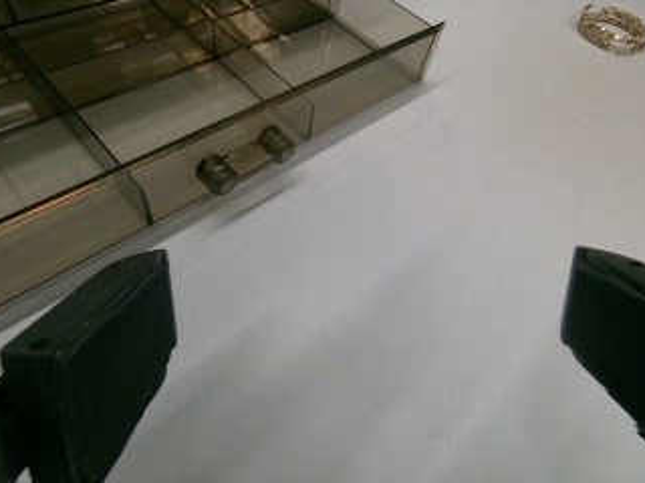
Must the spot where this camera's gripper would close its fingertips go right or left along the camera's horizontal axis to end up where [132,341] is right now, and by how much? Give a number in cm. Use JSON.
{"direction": "left", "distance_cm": 4.2}

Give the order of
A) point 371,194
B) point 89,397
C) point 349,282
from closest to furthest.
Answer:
point 89,397 < point 349,282 < point 371,194

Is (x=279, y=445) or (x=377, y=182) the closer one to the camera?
(x=279, y=445)

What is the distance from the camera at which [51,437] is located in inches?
2.28

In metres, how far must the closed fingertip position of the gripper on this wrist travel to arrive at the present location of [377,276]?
0.038

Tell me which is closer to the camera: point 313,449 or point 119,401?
point 119,401

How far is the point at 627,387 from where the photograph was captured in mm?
76

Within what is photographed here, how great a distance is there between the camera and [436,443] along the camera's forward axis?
120 mm

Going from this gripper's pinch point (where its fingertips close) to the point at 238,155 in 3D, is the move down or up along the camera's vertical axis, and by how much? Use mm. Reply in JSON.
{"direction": "up", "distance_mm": 37}

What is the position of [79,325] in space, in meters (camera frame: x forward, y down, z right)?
(0.062, 0.012, -0.035)

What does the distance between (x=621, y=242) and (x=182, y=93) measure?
0.632ft

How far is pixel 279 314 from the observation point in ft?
0.450

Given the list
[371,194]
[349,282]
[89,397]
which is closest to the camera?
[89,397]

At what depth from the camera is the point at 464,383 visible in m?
0.132

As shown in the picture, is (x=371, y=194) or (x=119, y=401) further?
(x=371, y=194)

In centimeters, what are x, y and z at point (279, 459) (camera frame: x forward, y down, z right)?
(11.3, 5.7, -1.1)

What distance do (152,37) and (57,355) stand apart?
0.191m

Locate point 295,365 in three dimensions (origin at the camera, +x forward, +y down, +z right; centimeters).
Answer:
(12.9, 3.6, -0.8)

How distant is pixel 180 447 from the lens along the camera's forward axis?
11.2 centimetres

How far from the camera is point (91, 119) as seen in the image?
0.174m

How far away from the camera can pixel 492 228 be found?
16.9 centimetres

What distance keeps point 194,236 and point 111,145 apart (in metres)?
0.054

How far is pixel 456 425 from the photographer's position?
0.407 feet

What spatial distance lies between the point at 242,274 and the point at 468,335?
0.076 metres

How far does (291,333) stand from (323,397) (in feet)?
0.071

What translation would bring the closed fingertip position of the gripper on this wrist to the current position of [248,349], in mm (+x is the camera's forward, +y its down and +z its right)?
(16, 24, -31)

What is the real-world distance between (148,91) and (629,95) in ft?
0.820
